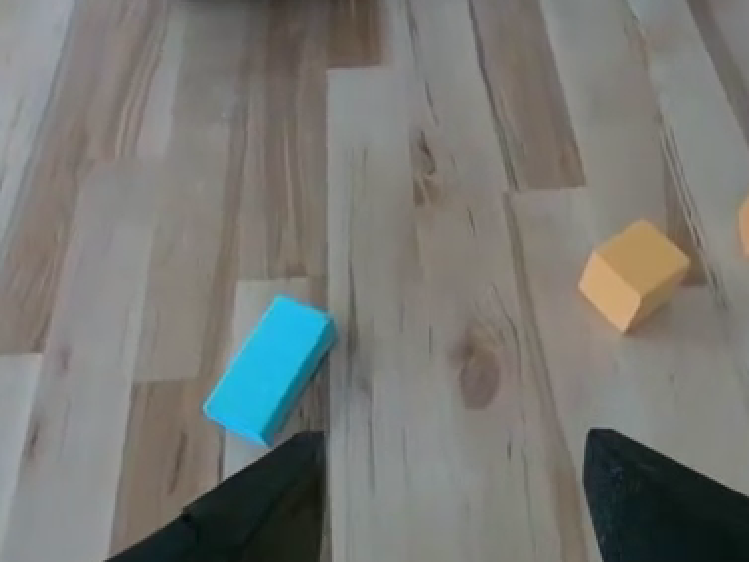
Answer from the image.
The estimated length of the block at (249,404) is 6.2 centimeters.
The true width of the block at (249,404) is 3.1 centimeters.
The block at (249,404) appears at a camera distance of 26.1 centimeters.
